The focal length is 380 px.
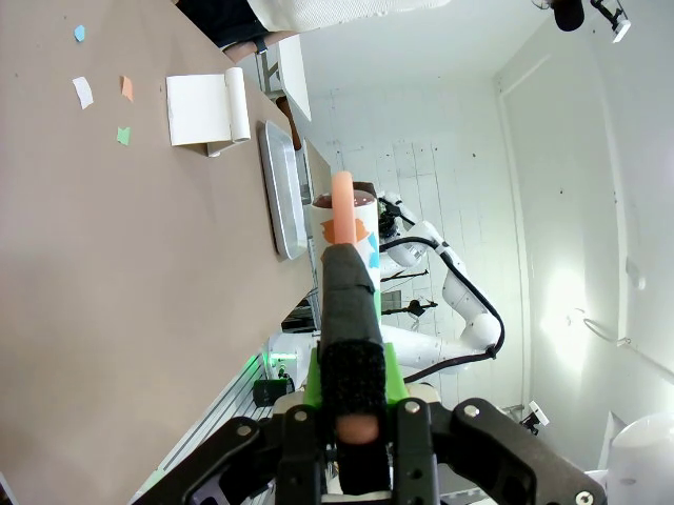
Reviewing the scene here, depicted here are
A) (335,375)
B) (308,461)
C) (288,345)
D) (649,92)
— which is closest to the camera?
(308,461)

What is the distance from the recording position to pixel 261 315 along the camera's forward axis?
2.448ft

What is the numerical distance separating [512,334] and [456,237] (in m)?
1.284

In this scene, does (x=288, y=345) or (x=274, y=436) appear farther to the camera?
(x=288, y=345)

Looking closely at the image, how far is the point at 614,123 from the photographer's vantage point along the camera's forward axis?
1.825 m

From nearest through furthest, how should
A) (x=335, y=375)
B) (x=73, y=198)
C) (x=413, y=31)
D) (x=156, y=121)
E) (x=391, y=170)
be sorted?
(x=335, y=375) → (x=73, y=198) → (x=156, y=121) → (x=413, y=31) → (x=391, y=170)

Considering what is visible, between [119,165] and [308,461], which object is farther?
[119,165]

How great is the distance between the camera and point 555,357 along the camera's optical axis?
3.145m

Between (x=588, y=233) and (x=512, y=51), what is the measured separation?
1928 mm

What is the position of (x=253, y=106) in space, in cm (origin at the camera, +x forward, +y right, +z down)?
(83.5, -21.8, -39.7)

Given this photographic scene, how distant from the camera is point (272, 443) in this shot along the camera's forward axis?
0.308 feet

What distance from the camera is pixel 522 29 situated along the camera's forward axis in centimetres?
254.9

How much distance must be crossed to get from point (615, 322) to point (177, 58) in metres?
2.746

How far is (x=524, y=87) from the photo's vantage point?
119.21 inches

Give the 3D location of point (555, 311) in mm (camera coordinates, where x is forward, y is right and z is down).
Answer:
(3111, 1938, 363)

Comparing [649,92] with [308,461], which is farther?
[649,92]

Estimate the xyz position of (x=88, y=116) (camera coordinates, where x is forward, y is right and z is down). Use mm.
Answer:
(284, -243, -149)

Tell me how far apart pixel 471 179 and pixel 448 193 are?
11.86 inches

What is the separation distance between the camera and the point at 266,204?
88.8cm

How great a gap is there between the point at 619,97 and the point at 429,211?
2.437 m

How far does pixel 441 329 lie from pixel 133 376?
385.1cm

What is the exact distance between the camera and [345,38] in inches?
113.04

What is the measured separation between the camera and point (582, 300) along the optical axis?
2585mm
